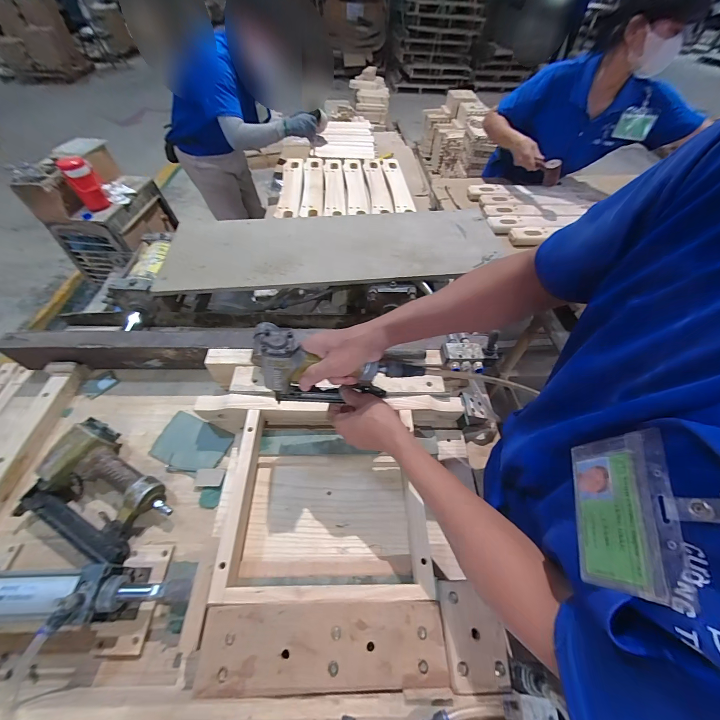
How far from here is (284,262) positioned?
28.42 inches

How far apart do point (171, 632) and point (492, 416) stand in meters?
0.612

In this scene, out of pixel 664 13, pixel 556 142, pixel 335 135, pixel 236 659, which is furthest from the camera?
pixel 335 135

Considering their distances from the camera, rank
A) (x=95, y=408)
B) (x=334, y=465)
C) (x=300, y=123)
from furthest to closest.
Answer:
(x=300, y=123)
(x=95, y=408)
(x=334, y=465)

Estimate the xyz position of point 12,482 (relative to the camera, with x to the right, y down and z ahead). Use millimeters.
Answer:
(-585, 206, 512)

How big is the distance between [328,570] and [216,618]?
0.147 m

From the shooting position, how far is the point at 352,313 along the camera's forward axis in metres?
0.750

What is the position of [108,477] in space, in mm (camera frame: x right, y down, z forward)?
(-412, 192, 498)

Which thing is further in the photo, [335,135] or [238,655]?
[335,135]

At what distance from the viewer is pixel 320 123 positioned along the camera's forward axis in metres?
1.293

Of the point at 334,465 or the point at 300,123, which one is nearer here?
the point at 334,465

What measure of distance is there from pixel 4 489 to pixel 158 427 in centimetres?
23.1

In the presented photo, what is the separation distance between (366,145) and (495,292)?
1.396 metres

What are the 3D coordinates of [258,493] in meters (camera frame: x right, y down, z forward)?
(-0.169, 0.223, 0.509)

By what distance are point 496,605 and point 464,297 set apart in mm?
337

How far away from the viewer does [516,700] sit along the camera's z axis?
0.322 m

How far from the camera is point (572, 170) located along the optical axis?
1.151 m

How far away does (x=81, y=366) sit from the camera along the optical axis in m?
0.633

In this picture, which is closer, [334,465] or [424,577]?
[424,577]

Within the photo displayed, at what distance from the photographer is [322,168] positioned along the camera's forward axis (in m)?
1.158

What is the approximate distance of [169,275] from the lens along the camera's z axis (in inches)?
27.19

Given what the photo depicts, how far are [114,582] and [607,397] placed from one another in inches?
23.62

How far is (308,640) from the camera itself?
36.0 cm
